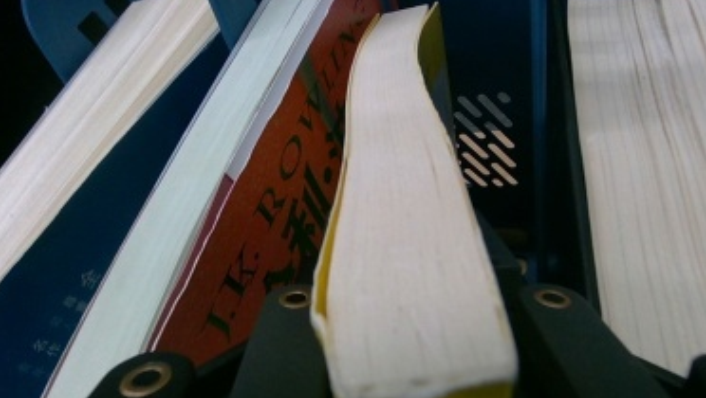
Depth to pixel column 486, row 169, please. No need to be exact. 0.28 meters.
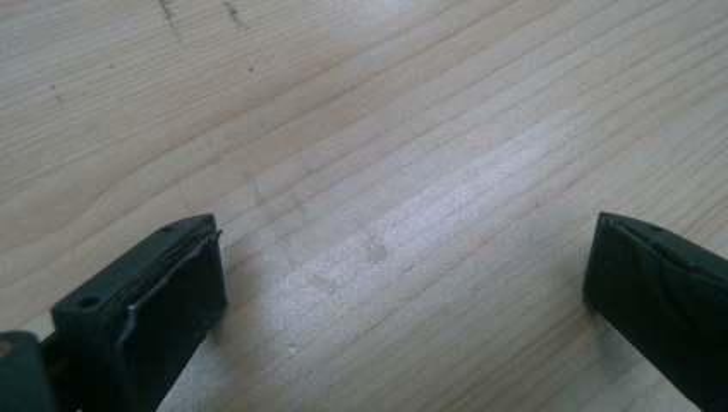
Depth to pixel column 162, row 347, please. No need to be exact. 0.06 meters.
